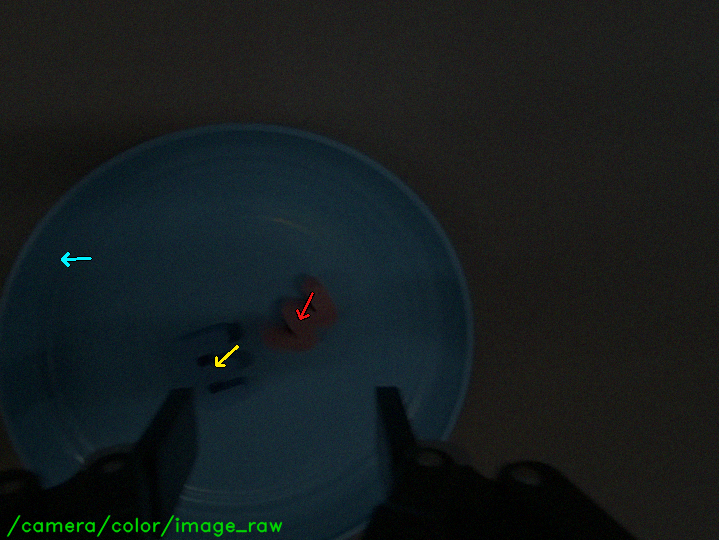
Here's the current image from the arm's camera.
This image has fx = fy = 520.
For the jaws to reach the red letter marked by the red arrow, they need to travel zero centimetres to the right, one centimetre up and seven centimetres forward.
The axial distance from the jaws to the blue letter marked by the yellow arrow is seven centimetres.
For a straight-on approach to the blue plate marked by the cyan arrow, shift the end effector nine centimetres to the left and four centimetres up.
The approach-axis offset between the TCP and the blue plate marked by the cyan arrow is five centimetres.
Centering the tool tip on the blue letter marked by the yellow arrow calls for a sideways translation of three centimetres to the left.
